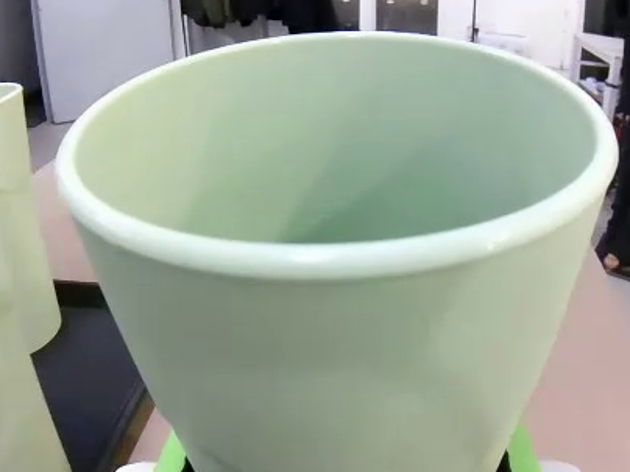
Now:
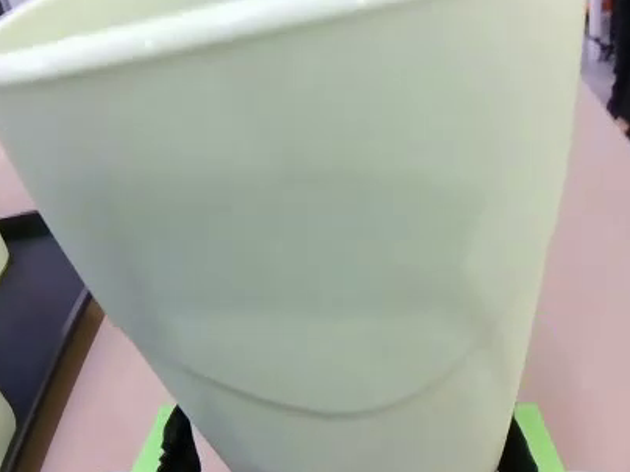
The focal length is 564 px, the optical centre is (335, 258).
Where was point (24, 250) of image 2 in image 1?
[79, 319]
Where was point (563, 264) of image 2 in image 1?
[554, 411]
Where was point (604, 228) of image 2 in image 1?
[590, 383]
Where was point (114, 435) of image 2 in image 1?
out of view
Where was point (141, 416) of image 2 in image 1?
out of view
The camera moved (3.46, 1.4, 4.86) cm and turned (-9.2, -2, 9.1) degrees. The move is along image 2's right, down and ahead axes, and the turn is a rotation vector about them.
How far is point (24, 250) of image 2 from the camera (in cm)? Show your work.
Same point in image 1: (79, 319)
Lens distortion: too large to triangulate
Depth ≈ 31.3 cm
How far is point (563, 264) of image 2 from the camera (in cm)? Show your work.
Same point in image 1: (554, 411)
Lens distortion: too large to triangulate
Depth ≈ 23.1 cm
